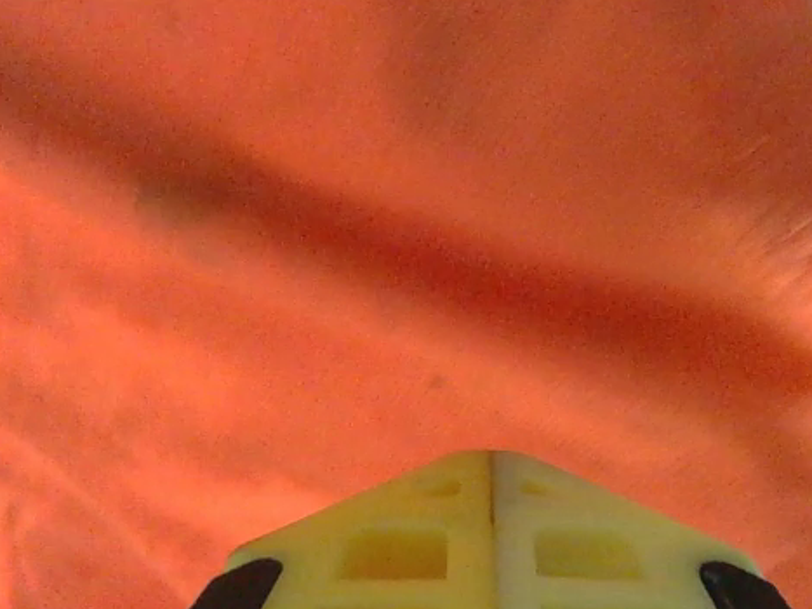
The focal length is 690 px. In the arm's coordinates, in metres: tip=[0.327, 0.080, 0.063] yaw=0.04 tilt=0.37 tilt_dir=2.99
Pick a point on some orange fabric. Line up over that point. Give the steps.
Orange fabric: at (364, 86)
Going straight down, the gripper lands at: (577, 326)
Offset right in the picture: about -0.045 m
Offset up in the picture: about 0.044 m
Picture right, in the arm's axes = (cos(yaw), sin(yaw)) = (cos(0.04), sin(0.04)) = (0.999, 0.040)
Picture up, in the arm's axes = (-sin(yaw), cos(yaw)) = (-0.040, 0.999)
Move = offset right * picture right + offset up * picture up = -0.045 * (0.999, 0.040) + 0.044 * (-0.040, 0.999) = (-0.047, 0.042) m
New position = tip + move = (0.327, 0.080) + (-0.047, 0.042) = (0.280, 0.122) m
Length of the move = sqrt((-0.047)^2 + 0.042^2) = 0.063 m
Lined up before the move (within 0.02 m)? 0.063 >= 0.02, so no
